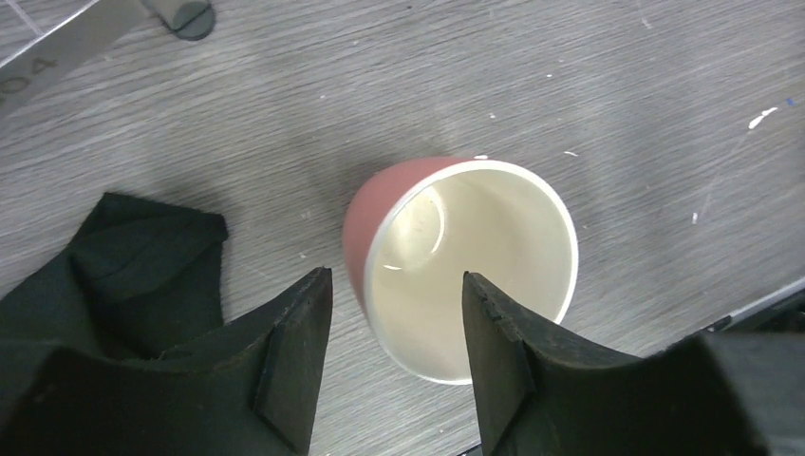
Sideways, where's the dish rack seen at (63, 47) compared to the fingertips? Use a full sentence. Taken left-right from the claw, the dish rack is located 10.3 centimetres left.
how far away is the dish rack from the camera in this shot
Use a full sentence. The dish rack sits 12.6 centimetres from the camera.
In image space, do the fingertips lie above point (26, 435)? Yes.
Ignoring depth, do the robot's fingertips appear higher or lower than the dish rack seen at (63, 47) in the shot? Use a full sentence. The robot's fingertips are lower in the shot.
